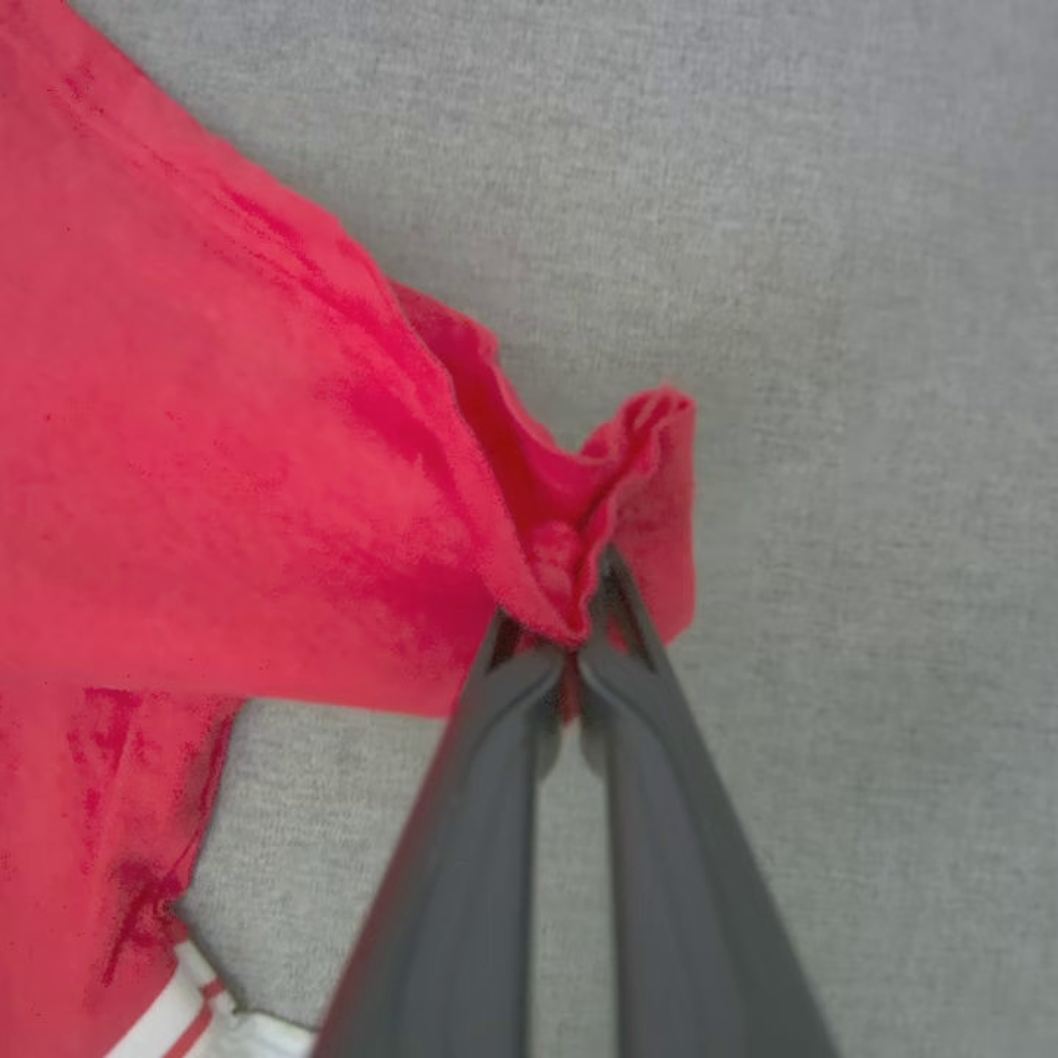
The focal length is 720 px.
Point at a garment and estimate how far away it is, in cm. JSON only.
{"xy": [65, 438], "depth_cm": 15.9}
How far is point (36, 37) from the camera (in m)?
0.16
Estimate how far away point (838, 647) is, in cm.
17.1
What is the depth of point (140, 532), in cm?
15.9
